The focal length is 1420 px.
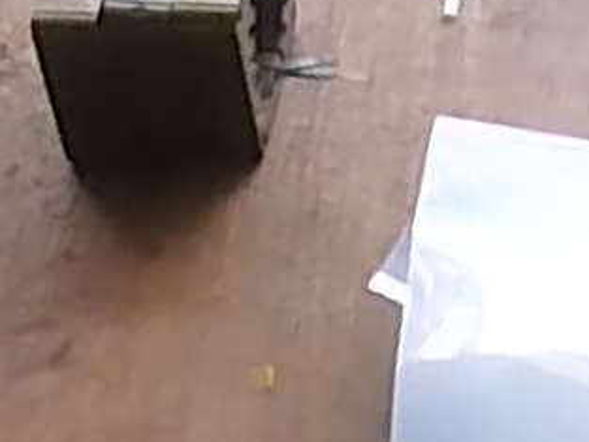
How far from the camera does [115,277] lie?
0.49m

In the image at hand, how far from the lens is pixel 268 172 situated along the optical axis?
509 mm

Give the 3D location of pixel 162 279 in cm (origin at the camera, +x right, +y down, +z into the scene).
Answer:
(-4.5, 2.0, 48.6)

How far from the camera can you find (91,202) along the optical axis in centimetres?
50.9

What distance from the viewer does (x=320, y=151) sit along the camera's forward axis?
0.52 metres

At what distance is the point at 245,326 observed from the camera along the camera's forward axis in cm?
47.1

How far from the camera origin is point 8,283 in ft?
1.60

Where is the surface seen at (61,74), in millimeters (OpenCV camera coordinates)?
(-79, -50, 475)

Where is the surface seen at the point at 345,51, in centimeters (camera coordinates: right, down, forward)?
(2.0, -6.5, 54.4)

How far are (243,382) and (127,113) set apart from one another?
0.10 meters

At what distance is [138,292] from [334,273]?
67 millimetres

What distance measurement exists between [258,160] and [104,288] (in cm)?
7.3

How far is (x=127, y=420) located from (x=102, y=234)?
76 mm

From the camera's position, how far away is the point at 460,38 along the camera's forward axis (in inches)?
21.52

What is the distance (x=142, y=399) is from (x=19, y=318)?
2.10 inches

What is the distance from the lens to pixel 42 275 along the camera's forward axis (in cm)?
49.0

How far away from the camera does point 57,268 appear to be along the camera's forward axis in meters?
0.49
